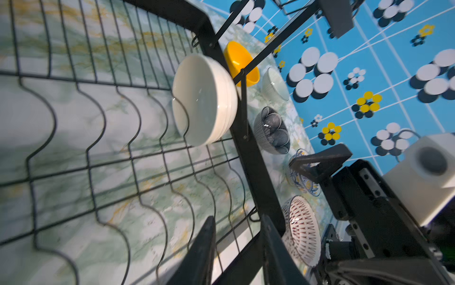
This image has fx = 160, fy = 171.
(1) Which way should the end effector shift to line up with the cream-white bowl near (275, 92), left or right?
Solution: right
(2) How much reach is still needed along the approach axis to get level with the cream-white bowl near (275, 92)?
Solution: about 41.4 centimeters
